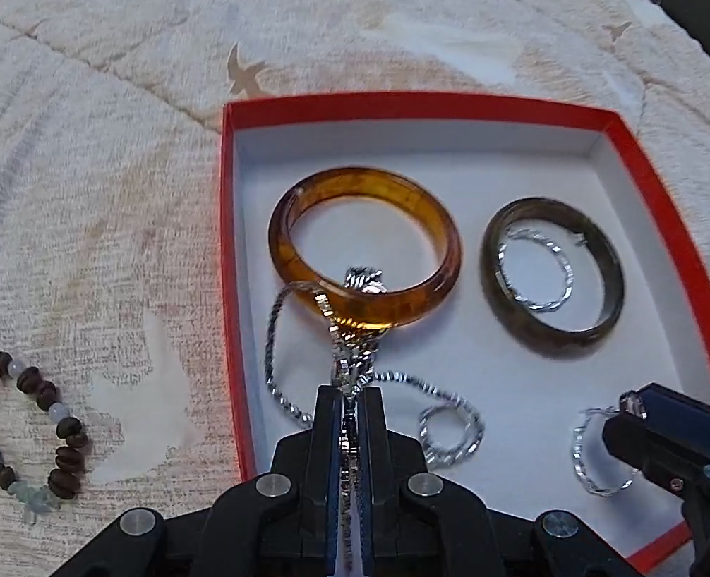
Pixel (528, 389) or the quilted bedspread at (70, 104): which one is farther away from the camera?
The quilted bedspread at (70, 104).
From the camera's viewpoint, is pixel (315, 573) closer in than the red box at (684, 259)? (Y/N)
Y.
Tell me the distance from the viewpoint to pixel (200, 204). In centimeters, please.
About 17.2 centimeters.
